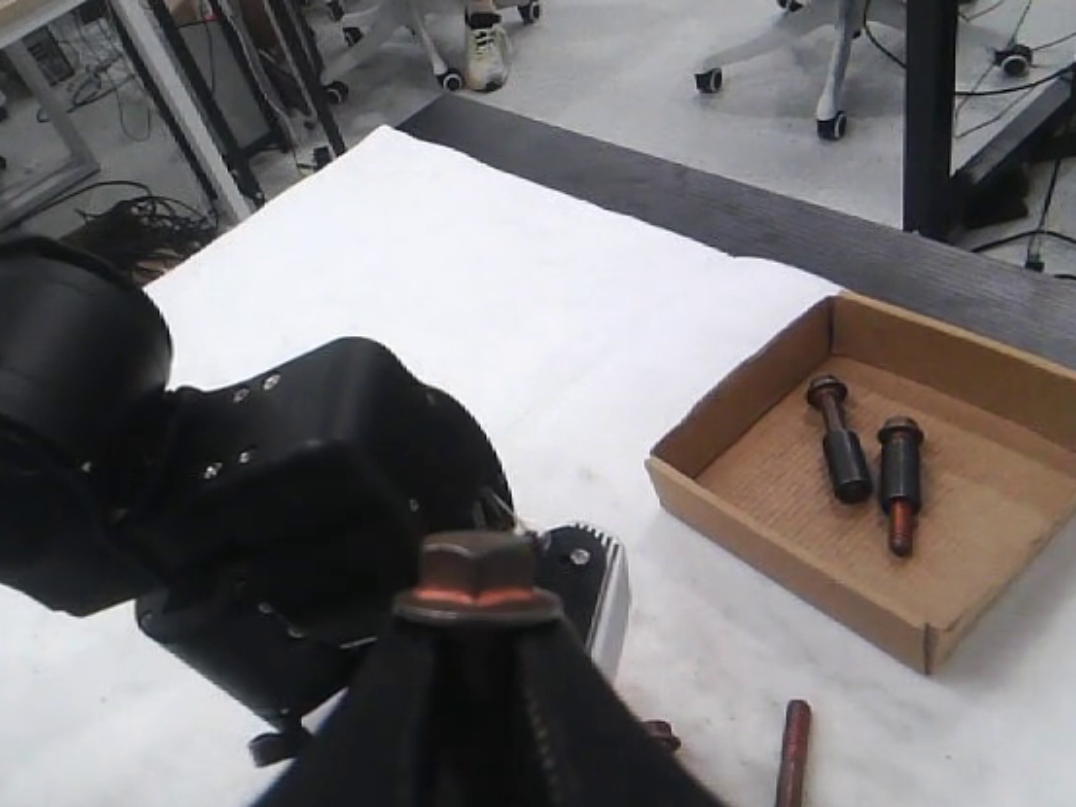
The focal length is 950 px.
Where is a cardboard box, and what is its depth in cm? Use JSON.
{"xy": [781, 555], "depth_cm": 43.0}
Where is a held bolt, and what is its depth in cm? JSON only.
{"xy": [475, 574], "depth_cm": 10.7}
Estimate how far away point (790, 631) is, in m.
0.435
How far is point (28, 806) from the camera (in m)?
0.492
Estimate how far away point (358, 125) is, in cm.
250.6
